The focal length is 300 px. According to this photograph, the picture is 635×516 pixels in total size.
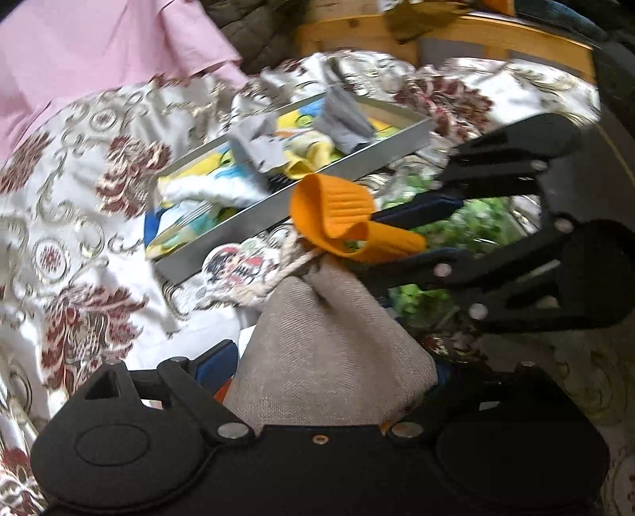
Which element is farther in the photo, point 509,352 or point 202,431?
point 509,352

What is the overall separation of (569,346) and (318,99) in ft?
1.70

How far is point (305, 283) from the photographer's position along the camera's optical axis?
0.17 meters

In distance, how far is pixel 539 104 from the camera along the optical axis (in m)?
0.27

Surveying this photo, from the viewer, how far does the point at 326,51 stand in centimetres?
57.4

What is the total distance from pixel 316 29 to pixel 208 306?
2.243 feet

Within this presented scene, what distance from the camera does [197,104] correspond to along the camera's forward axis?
468 mm

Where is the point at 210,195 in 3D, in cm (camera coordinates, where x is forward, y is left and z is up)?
(28.1, 11.2, 8.0)

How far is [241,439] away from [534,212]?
281mm

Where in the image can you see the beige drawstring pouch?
(330, 349)

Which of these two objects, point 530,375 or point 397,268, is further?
point 397,268

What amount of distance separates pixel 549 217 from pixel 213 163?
45.2 cm

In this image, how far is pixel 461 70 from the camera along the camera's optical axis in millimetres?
349

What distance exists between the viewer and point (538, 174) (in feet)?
0.37

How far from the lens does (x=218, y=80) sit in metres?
0.54

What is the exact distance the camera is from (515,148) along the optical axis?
12.6 centimetres

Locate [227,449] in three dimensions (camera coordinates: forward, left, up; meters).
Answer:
(0.053, 0.020, -0.038)

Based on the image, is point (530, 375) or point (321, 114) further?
point (321, 114)
